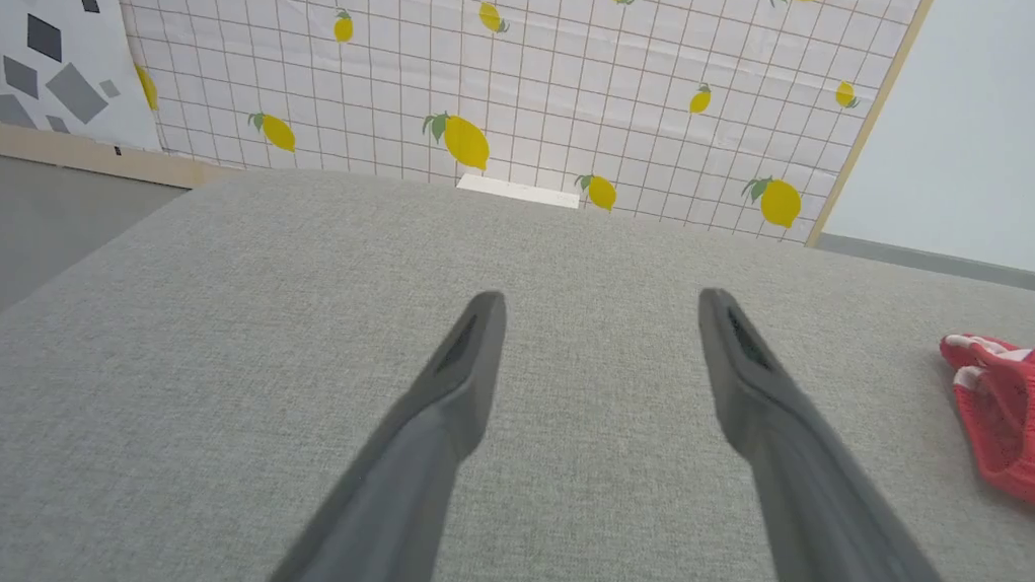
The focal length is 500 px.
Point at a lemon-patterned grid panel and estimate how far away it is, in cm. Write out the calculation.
Pixel: (502, 57)
Edge pixels: (155, 83), (891, 83)
Size in pixels = 891 - 155 = 736 px
Physical size ≈ 125.4 cm
Distance = focal length * physical size / size in pixels = 500 * 125.4 / 736 = 85.2 cm
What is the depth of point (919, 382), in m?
0.287
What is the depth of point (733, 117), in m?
0.836
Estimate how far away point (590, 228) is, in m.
0.389
